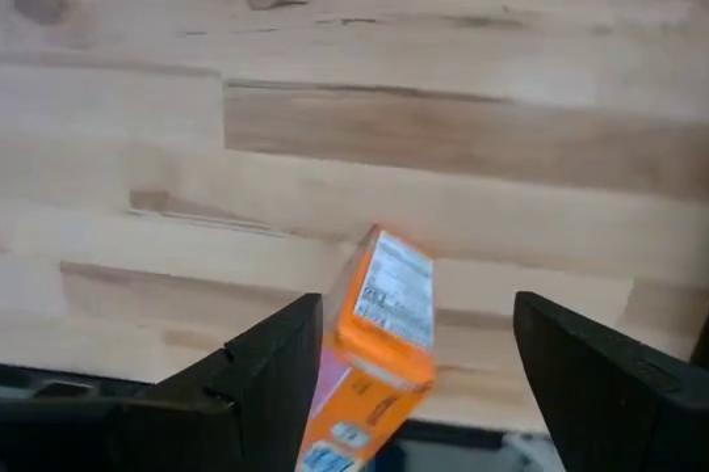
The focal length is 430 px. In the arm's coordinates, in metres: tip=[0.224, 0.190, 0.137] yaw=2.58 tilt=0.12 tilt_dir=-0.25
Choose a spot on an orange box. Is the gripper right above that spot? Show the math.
Orange box: at (377, 358)
Spot straight below the gripper: (432, 169)
Error right in the picture ≈ -0.016 m
Error up in the picture ≈ -0.037 m
Picture right, in the arm's axes = (cos(yaw), sin(yaw)) = (cos(2.58), sin(2.58)) = (-0.846, 0.533)
Picture up, in the arm's axes = (-sin(yaw), cos(yaw)) = (-0.533, -0.846)
Move = error right * picture right + error up * picture up = -0.016 * (-0.846, 0.533) + (-0.037) * (-0.533, -0.846) = (0.033, 0.023) m
Target = tip + move = (0.224, 0.190) + (0.033, 0.023) = (0.257, 0.213) m
Distance to move = sqrt(0.033^2 + 0.023^2) = 0.040 m
Lined up (within 0.02 m)? 0.040 >= 0.02, so no
